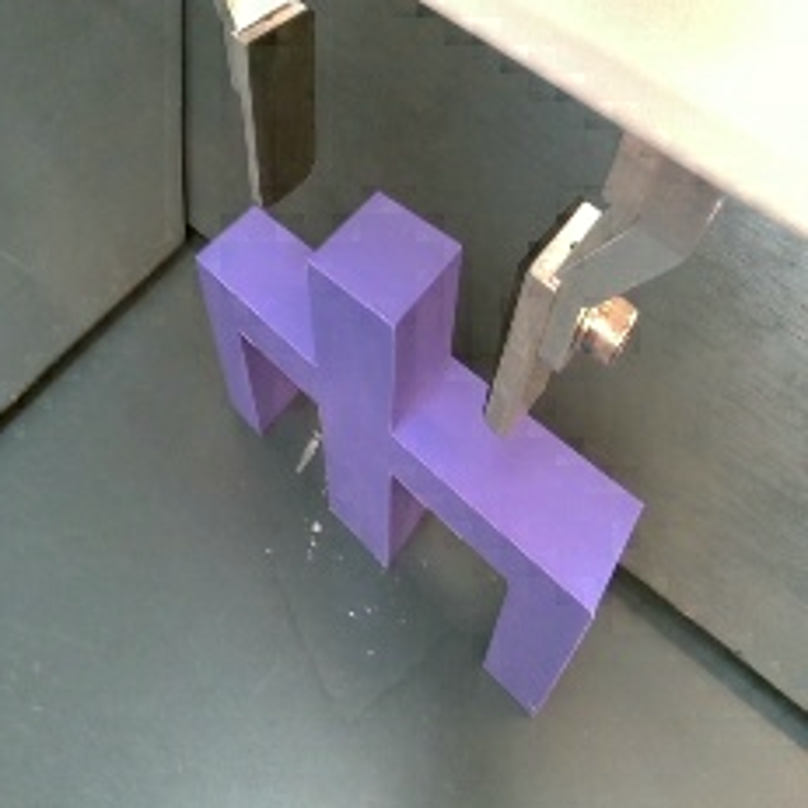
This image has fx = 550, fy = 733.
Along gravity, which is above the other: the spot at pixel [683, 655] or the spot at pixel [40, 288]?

The spot at pixel [40, 288].

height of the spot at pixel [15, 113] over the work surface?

6.8 cm.

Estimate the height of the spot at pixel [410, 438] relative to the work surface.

6.7 cm.

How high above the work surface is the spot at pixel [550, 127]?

7.9 cm.

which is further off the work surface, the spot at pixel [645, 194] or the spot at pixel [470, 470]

The spot at pixel [645, 194].

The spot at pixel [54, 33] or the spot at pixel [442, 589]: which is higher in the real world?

The spot at pixel [54, 33].

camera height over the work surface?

19.8 cm.

